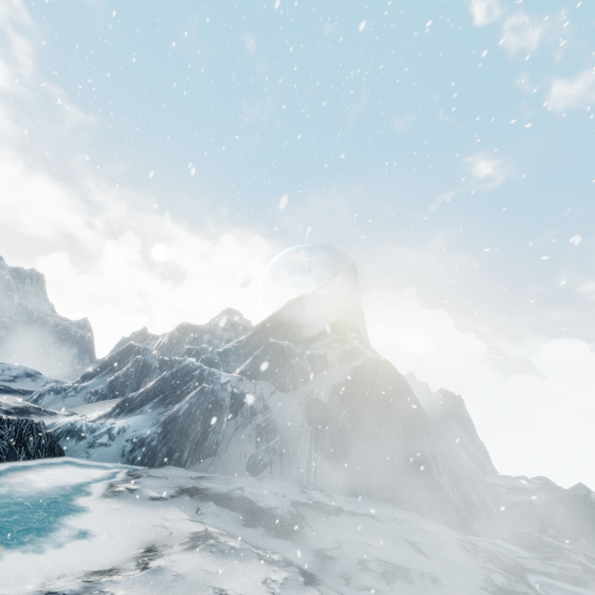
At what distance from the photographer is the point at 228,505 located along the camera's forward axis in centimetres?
1042

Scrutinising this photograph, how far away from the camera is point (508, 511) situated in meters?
24.9

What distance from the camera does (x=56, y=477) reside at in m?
11.4

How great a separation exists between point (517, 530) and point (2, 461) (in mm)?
27467

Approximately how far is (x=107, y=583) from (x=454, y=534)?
14.3 m

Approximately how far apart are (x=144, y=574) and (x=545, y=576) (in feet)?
51.9

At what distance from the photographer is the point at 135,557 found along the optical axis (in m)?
6.46

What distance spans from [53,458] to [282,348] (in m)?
17.6

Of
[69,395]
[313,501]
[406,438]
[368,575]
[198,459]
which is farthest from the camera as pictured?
[69,395]

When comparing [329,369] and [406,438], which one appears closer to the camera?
[406,438]

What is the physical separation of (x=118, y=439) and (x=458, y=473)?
71.9ft

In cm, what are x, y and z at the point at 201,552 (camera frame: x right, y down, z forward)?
(-211, 568, 670)

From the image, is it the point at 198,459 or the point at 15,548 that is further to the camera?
the point at 198,459

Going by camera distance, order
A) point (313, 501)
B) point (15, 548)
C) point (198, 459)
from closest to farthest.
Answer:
point (15, 548) → point (313, 501) → point (198, 459)

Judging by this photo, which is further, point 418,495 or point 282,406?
point 282,406

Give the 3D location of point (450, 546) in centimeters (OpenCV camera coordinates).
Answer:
(601, 986, 1182)

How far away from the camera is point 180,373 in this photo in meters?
21.1

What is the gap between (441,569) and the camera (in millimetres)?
9555

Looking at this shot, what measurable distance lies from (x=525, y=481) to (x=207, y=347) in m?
49.7

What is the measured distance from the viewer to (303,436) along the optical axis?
19739 millimetres

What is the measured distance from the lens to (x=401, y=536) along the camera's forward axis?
1201 centimetres

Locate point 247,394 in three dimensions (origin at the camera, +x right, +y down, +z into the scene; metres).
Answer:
(-3.69, 7.46, 22.85)

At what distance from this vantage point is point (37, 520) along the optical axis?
25.5ft
